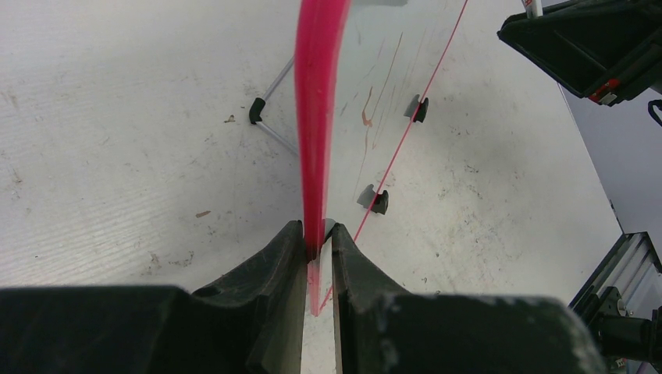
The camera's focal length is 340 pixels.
Prompt: How far away does the point at (45, 146) sit from the point where this was shot? A rough figure will do. Write numbers in words.
Response: nine inches

Prompt: Find the depth of the point at (226, 171). A rough figure will do. Write numbers in words.
Response: twelve inches

Prompt: How much distance separates the camera from the point at (238, 132)? A rough figure will do. Write numbers in words.
Response: twelve inches

Prompt: What is the Euclidean distance between the point at (238, 132) and the point at (290, 26)? A rough figure will do. Write numbers in words.
Response: six inches

Prompt: Check whether the distance from the camera to the point at (304, 104) exceeds 2 inches. Write 1 for yes and 0 for no.
Response: 1

